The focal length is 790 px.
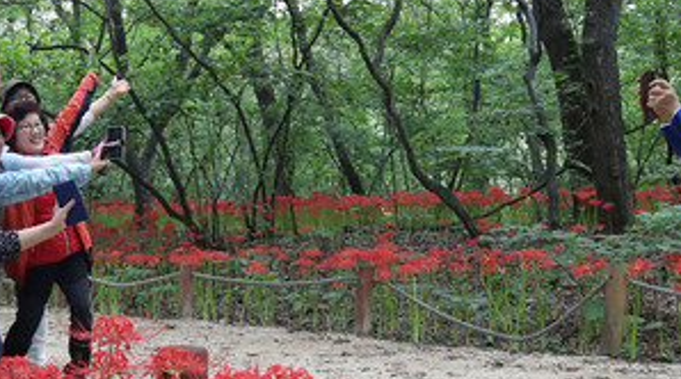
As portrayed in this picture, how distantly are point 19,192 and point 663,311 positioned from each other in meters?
5.69

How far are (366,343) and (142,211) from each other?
16.6 ft

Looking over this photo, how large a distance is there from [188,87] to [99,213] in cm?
237

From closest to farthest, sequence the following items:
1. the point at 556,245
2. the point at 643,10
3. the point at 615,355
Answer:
the point at 615,355, the point at 556,245, the point at 643,10

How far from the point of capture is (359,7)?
8.52m

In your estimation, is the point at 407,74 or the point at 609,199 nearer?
the point at 609,199

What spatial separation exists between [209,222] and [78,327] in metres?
7.02

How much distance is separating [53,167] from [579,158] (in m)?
7.23

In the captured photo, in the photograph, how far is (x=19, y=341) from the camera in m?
3.97

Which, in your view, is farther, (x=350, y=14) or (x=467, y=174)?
(x=467, y=174)

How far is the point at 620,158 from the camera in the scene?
801cm

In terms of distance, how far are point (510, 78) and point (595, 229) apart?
3.30 metres

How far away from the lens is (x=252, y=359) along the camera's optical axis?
6.03 metres

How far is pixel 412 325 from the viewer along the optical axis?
6.94 meters

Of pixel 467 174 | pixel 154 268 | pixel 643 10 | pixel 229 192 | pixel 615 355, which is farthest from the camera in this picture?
pixel 229 192

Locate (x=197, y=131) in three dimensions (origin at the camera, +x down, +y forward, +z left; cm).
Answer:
(-125, 1686, 309)

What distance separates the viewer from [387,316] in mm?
7651

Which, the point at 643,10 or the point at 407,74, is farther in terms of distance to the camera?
the point at 407,74

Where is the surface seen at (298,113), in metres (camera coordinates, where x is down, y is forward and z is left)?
(-1.00, 10.58, 0.59)

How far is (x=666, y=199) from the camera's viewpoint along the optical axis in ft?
29.9

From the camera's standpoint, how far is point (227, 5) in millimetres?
9257

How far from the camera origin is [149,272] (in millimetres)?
8934

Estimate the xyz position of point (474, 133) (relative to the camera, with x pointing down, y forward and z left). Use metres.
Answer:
(-0.61, 9.40, -1.45)
